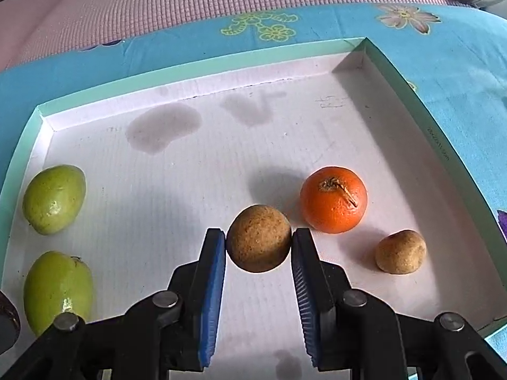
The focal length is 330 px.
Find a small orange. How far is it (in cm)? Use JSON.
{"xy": [334, 197], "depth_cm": 15.1}
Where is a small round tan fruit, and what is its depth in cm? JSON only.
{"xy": [260, 231], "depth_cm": 11.5}
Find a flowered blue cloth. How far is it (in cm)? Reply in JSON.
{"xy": [499, 99], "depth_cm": 22.1}
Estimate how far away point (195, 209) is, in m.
0.19
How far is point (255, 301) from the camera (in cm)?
14.9
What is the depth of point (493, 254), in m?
0.13
